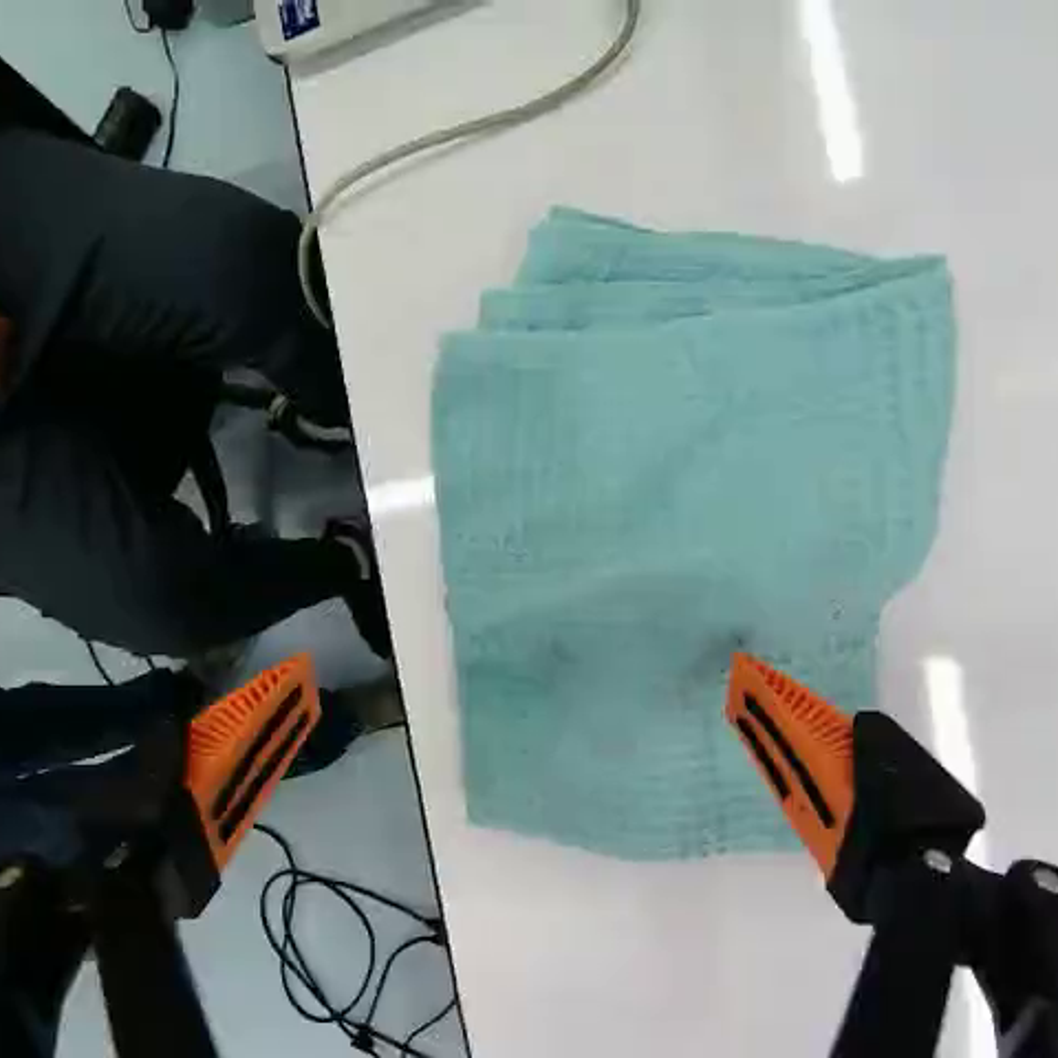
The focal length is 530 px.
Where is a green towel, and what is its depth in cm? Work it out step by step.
Pixel: (691, 428)
Opposite edges: (632, 858), (713, 235)
Span in pixels = √((713 − 632)² + (858 − 235)²) = 628 px
Real span ≈ 24.7 cm
Distance from the camera = focal length × real span / span in pixels = 530 × 24.7 / 628 = 20.8 cm
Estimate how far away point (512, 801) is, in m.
0.222
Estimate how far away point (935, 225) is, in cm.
19.7
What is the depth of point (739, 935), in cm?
21.6
